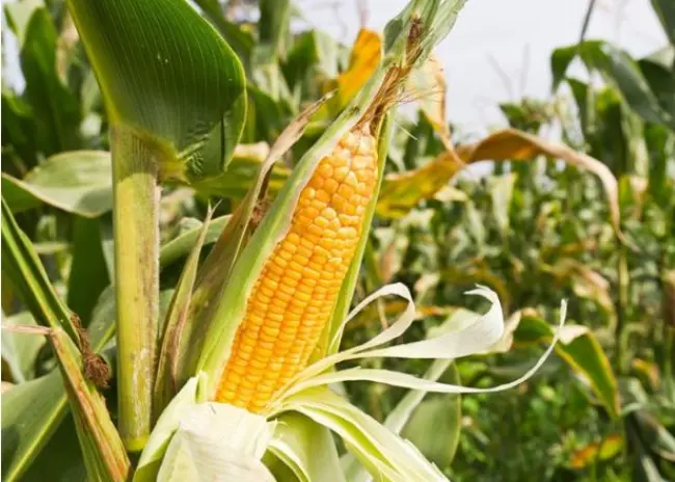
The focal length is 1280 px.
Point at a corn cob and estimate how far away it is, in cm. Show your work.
Position in the image: (301, 276)
Edge pixels: (241, 405), (368, 133)
Apparent size = sqrt((368 - 241)^2 + (405 - 133)^2) = 300 px
Physical size: about 17.6 cm
Distance = focal length * physical size / apparent size = 1280 * 17.6 / 300 = 75.1 cm
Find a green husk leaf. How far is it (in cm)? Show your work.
Position in the image: (424, 348)
Edge pixels: (270, 402), (563, 321)
Apparent size = sqrt((563 - 270)^2 + (402 - 321)^2) = 304 px
Physical size: about 18.4 cm
Distance = focal length * physical size / apparent size = 1280 * 18.4 / 304 = 77.5 cm
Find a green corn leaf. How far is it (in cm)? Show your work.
Position in the image: (178, 325)
Edge pixels: (157, 414), (209, 209)
Apparent size = sqrt((209 - 157)^2 + (414 - 209)^2) = 211 px
Physical size: about 12.3 cm
Distance = focal length * physical size / apparent size = 1280 * 12.3 / 211 = 74.6 cm
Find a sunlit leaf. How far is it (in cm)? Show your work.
Position in the image: (546, 148)
Edge pixels: (463, 145), (617, 185)
Apparent size = sqrt((617 - 463)^2 + (185 - 145)^2) = 159 px
Physical size: about 15.2 cm
Distance = focal length * physical size / apparent size = 1280 * 15.2 / 159 = 122.4 cm
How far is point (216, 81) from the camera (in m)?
0.727
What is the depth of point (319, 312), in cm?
76.8
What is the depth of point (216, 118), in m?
0.743
